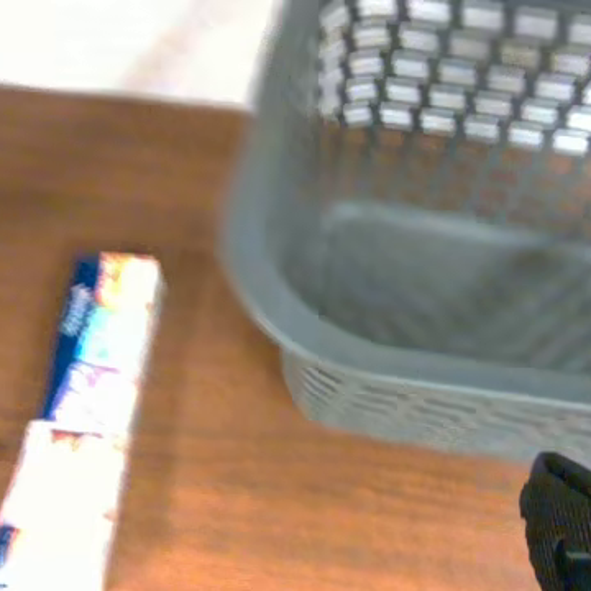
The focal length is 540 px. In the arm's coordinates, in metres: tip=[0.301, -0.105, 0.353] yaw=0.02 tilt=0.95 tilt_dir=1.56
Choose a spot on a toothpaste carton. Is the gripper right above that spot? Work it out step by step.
Toothpaste carton: at (96, 394)
Going straight down, the gripper lands at: (242, 558)
Gap right in the image ≈ -0.117 m
Gap up in the image ≈ 0.110 m
Image right, in the arm's axes = (cos(yaw), sin(yaw)) = (cos(0.02), sin(0.02)) = (1.000, 0.020)
Image up, in the arm's axes = (-sin(yaw), cos(yaw)) = (-0.020, 1.000)
Move = gap right × image right + gap up × image up = -0.117 × (1.000, 0.020) + 0.110 × (-0.020, 1.000) = (-0.119, 0.108) m
New position = tip + move = (0.301, -0.105) + (-0.119, 0.108) = (0.182, 0.003) m
Distance to move = √((-0.119)² + 0.108²) = 0.161 m
Lined up (within 0.02 m)? 0.161 ≥ 0.02, so no
